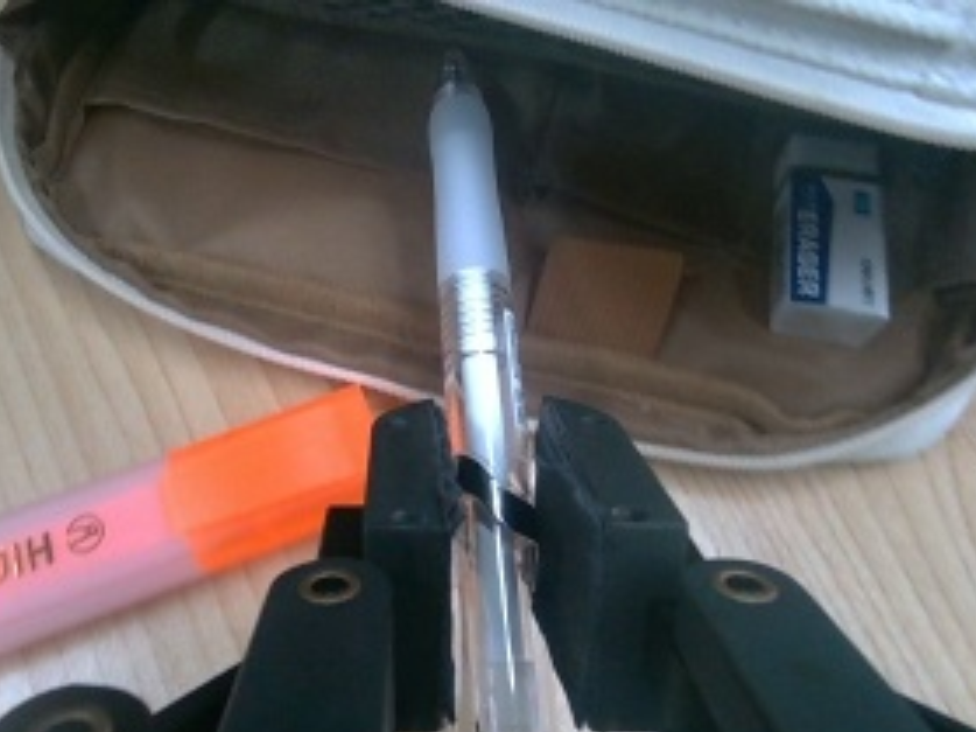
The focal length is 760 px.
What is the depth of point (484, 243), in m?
0.105
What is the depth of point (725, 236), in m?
0.153
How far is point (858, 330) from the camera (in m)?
0.138
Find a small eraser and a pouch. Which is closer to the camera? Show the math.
Small eraser: at (610, 281), depth ≈ 14.4 cm
Pouch: at (208, 131), depth ≈ 17.2 cm
Compare the depths: 14.4 < 17.2
Closer: small eraser
